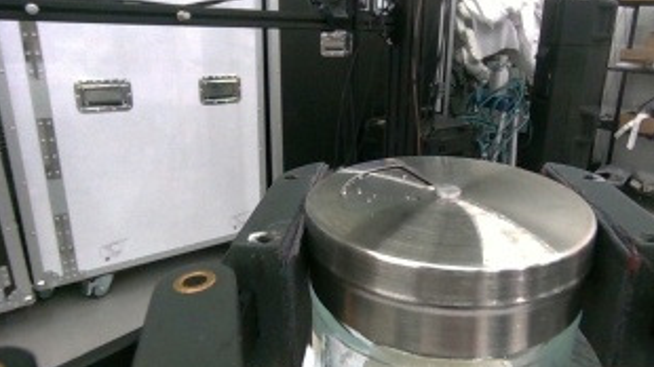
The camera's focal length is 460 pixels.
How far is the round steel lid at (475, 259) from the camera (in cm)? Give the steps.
Actual span: about 4.5 cm
Endpoints: (309, 246), (587, 268)
Span in pixels = sqrt((587 - 309)^2 + (268 - 246)^2) = 279 px
Depth = focal length * actual span / span in pixels = 460 * 4.5 / 279 = 7.4 cm
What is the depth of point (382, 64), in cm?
213.4
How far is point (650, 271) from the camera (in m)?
0.07
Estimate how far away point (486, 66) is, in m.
2.57
